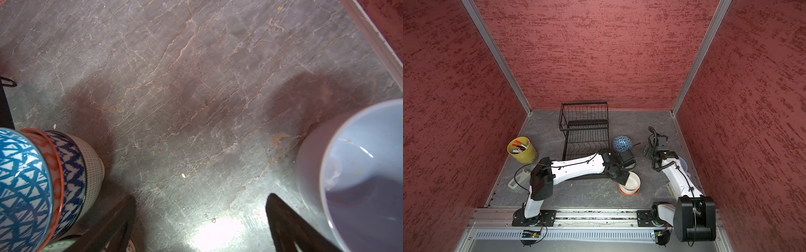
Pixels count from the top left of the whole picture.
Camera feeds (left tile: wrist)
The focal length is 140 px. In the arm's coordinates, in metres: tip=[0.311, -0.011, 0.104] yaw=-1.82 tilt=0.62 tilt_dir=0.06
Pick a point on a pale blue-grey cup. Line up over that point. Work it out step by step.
Pale blue-grey cup: pixel (359, 174)
Spot straight below the gripper: (212, 172)
Gap right in the picture ≈ 0.158 m
Gap up in the picture ≈ 0.005 m
Picture right, in the arm's axes = (cos(yaw), sin(yaw)) = (cos(-1.82), sin(-1.82)) = (-0.247, -0.969)
Picture up, in the arm's axes = (-sin(yaw), cos(yaw)) = (0.969, -0.247)
Move = gap right × picture right + gap up × picture up = 0.158 × (-0.247, -0.969) + 0.005 × (0.969, -0.247) = (-0.034, -0.154) m
Target = tip + move = (0.311, -0.011) + (-0.034, -0.154) = (0.277, -0.165) m
Length of the move = √((-0.034)² + (-0.154)²) = 0.158 m
Already lined up (within 0.02 m)? 0.158 ≥ 0.02, so no
